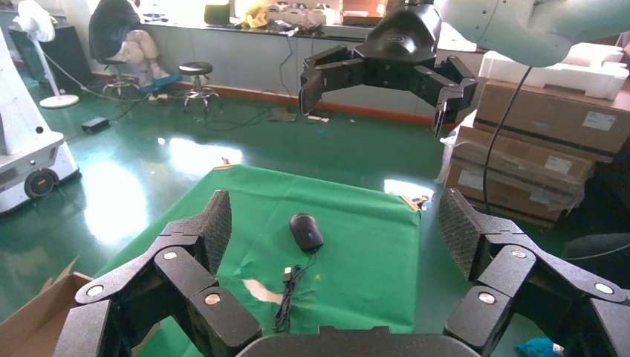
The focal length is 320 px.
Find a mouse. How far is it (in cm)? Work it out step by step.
Location: (306, 231)
Opposite edges: (298, 214), (315, 252)
Span in pixels = √((315 − 298)² + (252 − 214)²) = 42 px
Physical span ≈ 9.2 cm
Depth = focal length × physical span ÷ span in pixels = 320 × 9.2 ÷ 42 = 70.1 cm
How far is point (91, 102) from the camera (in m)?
3.734
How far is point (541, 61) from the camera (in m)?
0.519
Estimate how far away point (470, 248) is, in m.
0.124
